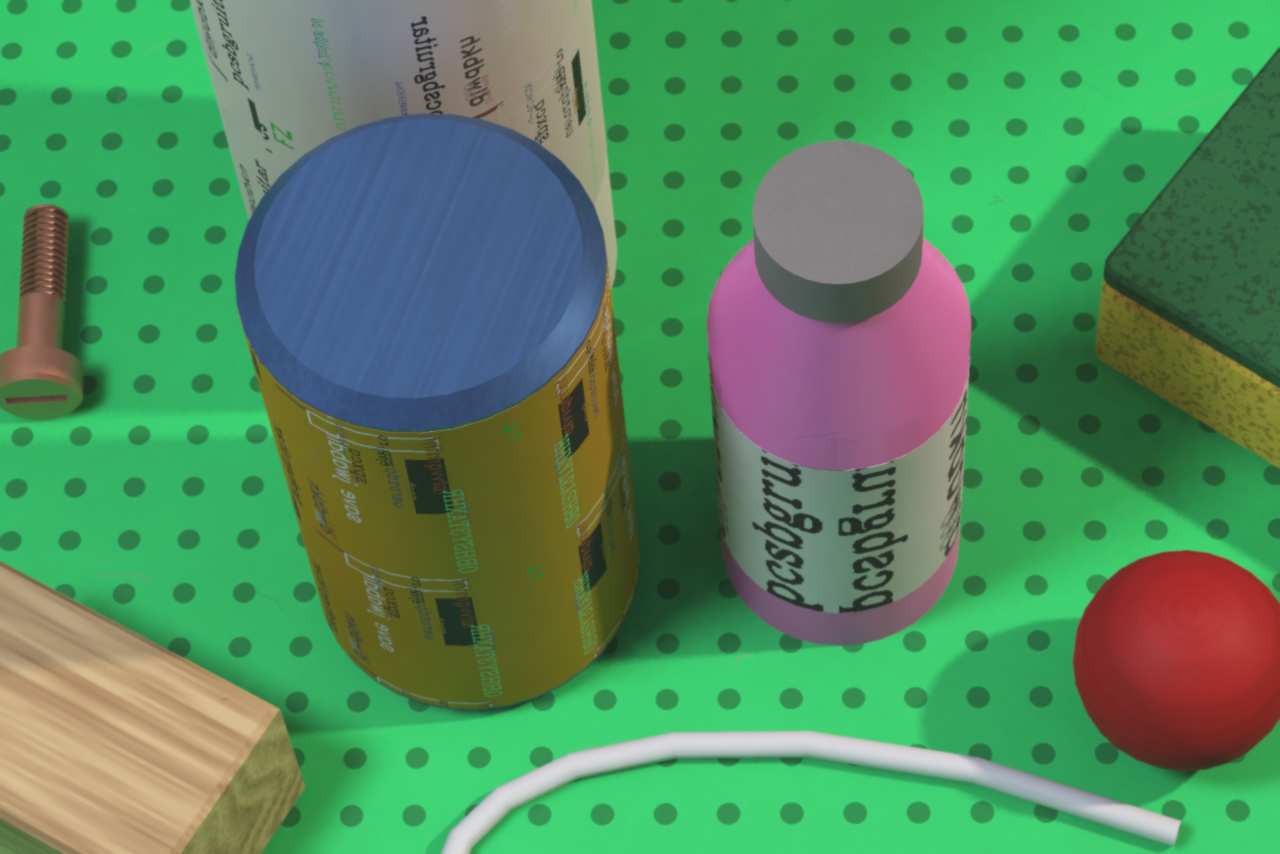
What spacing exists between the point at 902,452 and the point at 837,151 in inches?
2.38

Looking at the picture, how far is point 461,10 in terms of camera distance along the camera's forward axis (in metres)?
0.64

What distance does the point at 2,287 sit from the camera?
0.78 m

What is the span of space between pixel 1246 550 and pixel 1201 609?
57 millimetres

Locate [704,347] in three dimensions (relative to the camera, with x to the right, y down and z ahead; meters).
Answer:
(0.014, -0.017, 0.764)

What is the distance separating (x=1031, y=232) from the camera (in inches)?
30.47

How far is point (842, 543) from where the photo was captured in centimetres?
68.9

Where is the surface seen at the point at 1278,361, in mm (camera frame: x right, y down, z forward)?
(126, -13, 713)

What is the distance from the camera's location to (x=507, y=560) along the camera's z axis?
668 mm

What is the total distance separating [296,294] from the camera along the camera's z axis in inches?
24.86

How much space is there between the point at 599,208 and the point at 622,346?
3.7cm

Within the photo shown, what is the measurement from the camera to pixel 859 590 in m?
0.71

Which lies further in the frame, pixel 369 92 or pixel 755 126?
pixel 755 126

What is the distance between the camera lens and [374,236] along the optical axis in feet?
2.09

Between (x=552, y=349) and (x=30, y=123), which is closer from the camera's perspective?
(x=552, y=349)

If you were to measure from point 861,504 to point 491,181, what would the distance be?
96mm

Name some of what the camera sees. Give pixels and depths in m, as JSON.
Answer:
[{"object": "ball", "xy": [1181, 660], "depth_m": 0.678}, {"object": "can", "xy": [446, 404], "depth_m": 0.620}]

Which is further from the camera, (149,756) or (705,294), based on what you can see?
(705,294)
